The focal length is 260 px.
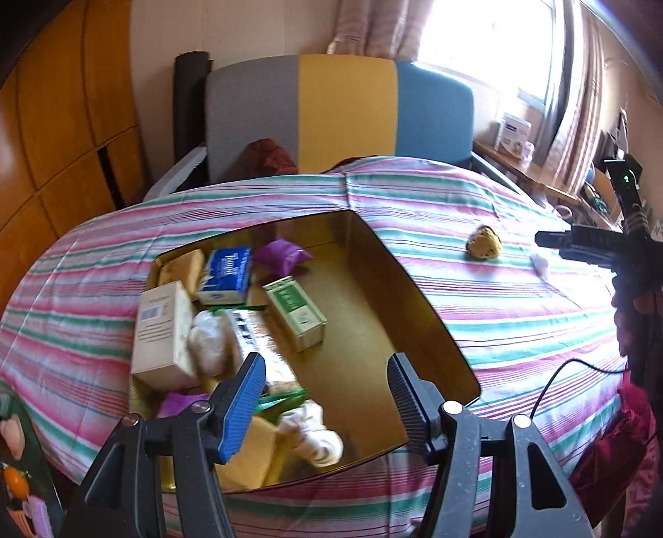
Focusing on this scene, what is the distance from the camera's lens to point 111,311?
275 millimetres

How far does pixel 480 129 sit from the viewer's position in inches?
41.46

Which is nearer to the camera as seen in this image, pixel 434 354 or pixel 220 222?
pixel 434 354

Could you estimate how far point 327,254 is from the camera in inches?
13.69

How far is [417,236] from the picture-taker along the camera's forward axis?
15.47 inches

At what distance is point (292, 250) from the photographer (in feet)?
0.970

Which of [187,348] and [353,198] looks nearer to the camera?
[187,348]

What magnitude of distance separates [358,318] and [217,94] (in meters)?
1.018

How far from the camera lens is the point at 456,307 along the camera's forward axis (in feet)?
0.957

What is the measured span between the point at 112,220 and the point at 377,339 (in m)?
0.646

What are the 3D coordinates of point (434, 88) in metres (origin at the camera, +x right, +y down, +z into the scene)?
(0.440, -0.812, 0.722)

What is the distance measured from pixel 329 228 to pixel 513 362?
0.976ft

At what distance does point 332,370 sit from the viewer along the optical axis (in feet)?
0.774

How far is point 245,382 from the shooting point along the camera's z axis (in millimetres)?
92

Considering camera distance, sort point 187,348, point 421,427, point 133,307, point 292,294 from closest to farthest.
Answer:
point 421,427 → point 187,348 → point 292,294 → point 133,307

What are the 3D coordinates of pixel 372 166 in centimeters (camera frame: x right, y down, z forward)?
(10.8, -28.5, 53.5)

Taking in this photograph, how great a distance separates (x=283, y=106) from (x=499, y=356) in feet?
3.275
